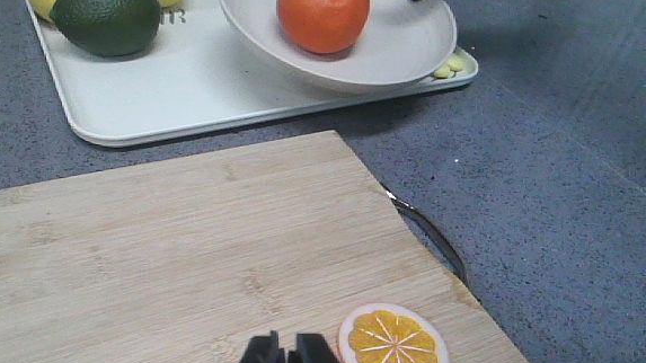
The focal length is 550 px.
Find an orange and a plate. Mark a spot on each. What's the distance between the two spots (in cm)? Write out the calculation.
Orange: pixel (324, 25), depth: about 43.9 cm
Plate: pixel (406, 40), depth: about 48.0 cm
Gap across the image: about 7.4 cm
Depth gap = 48.0 - 43.9 = 4.1 cm
Total distance = sqrt(gap across the image^2 + depth gap^2) = sqrt(7.4^2 + 4.1^2) = 8.5 cm
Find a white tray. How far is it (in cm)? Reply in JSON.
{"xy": [198, 82], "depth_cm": 47.5}
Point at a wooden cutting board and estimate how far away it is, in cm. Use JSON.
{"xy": [96, 301], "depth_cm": 29.6}
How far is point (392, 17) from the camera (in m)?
0.495
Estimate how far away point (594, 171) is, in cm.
44.9
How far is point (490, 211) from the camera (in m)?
0.401
